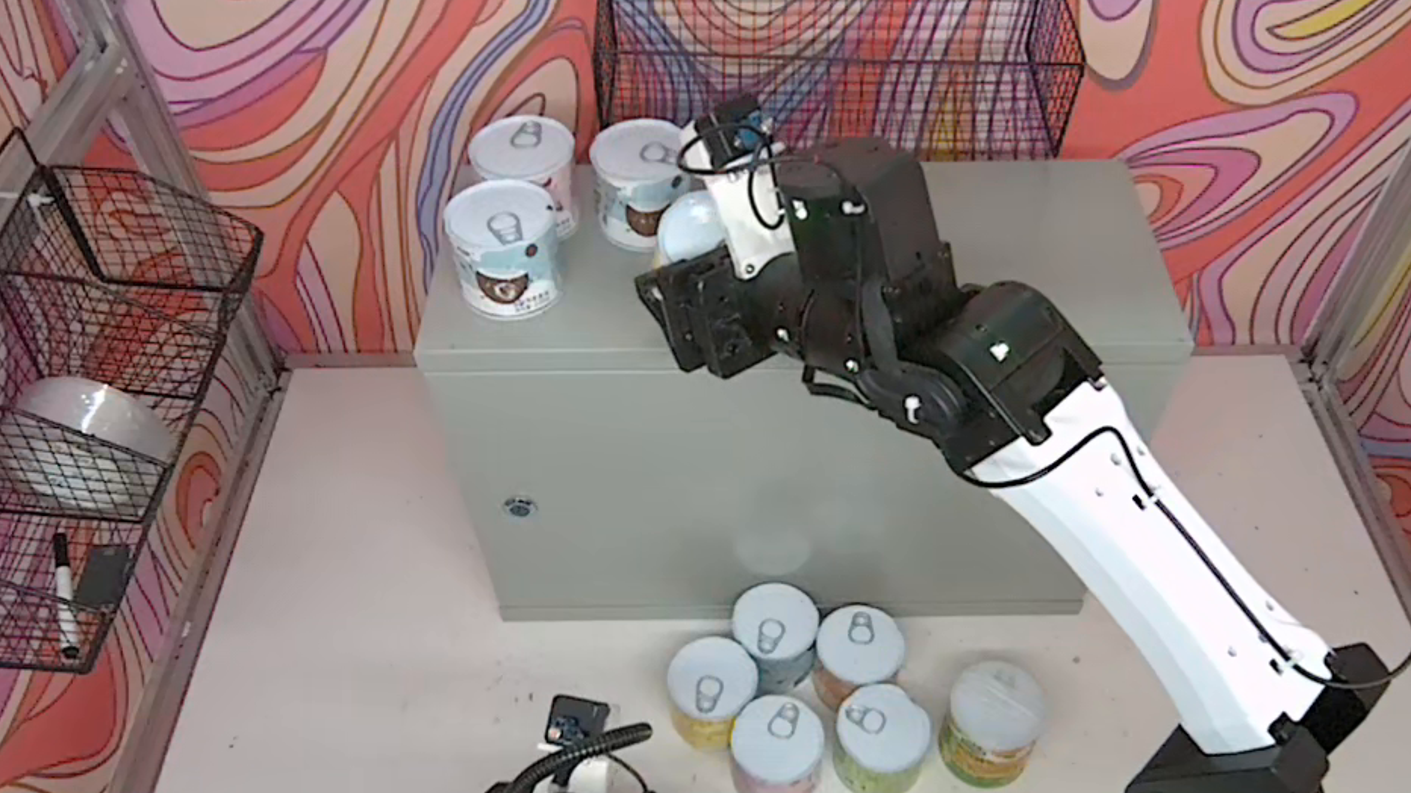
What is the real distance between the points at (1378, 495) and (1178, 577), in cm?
83.0
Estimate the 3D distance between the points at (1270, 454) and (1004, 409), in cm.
80.6
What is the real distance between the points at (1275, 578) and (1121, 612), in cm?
61.6
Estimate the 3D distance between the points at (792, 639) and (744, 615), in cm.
4.8
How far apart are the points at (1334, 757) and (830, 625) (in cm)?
49.5
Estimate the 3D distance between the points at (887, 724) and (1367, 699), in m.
0.431
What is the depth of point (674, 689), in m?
0.919
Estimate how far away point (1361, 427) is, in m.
1.237
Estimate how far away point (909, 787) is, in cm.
92.4
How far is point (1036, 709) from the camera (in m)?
0.879
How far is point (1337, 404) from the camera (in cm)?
127.1
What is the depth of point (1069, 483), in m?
0.507
